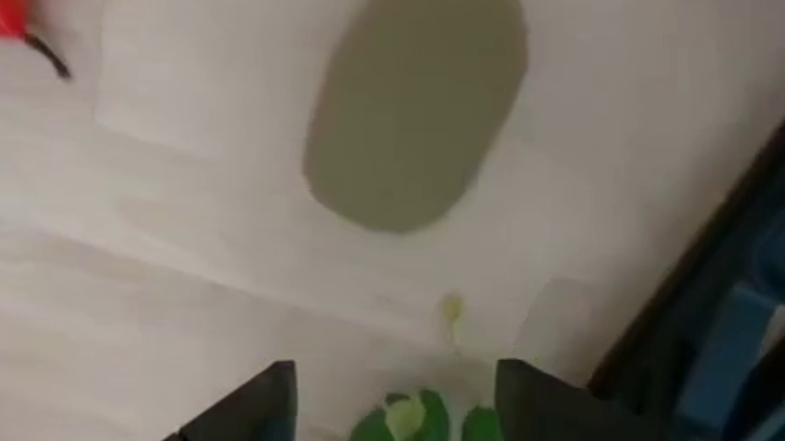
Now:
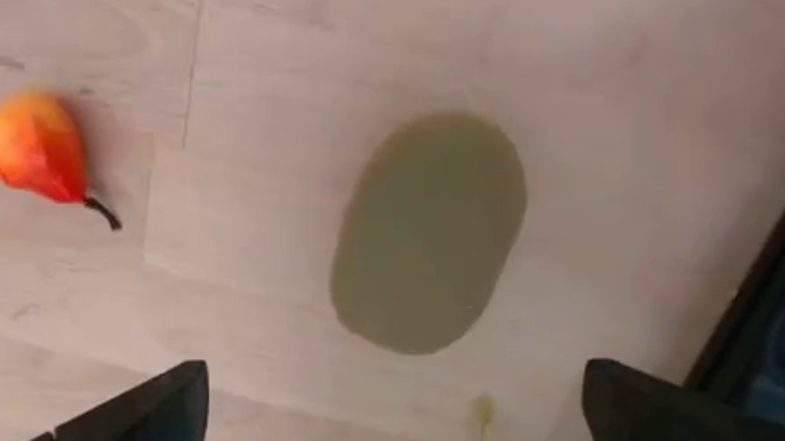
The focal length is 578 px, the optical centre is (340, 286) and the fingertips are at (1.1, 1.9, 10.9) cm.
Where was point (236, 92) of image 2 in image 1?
out of view
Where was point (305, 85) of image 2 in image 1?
out of view
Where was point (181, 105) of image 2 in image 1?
out of view
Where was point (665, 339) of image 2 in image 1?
[648, 239]
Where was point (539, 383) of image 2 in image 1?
[512, 278]
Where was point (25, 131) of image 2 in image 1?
out of view
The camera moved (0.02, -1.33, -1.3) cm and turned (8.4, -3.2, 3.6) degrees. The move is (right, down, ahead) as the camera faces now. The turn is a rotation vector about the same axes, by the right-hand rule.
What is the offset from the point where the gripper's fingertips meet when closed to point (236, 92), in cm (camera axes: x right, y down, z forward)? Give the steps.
Same point in image 1: out of view, so can't triangulate
Depth by eye ≈ 18.6 cm
Right of the camera = (x − centre x) × depth / focal length = (236 − 340) × 18.6 / 578 = -3.3 cm
Down from the camera = (y − centre y) × depth / focal length = (92 − 286) × 18.6 / 578 = -6.2 cm
Offset = (right, down, depth) − fingertips = (-3.3, -6.2, 18.6) − (1.1, 1.9, 10.9) = (-4.4, -8.1, 7.7) cm
Between the fingers? no
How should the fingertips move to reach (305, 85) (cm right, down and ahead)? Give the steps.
Same point in image 1: out of view, so can't triangulate
Depth by eye ≈ 18.3 cm
Right of the camera = (x − centre x) × depth / focal length = (305 − 340) × 18.3 / 578 = -1.1 cm
Down from the camera = (y − centre y) × depth / focal length = (85 − 286) × 18.3 / 578 = -6.4 cm
Offset = (right, down, depth) − fingertips = (-1.1, -6.4, 18.3) − (1.1, 1.9, 10.9) = (-2.2, -8.3, 7.4) cm
Between the fingers? no
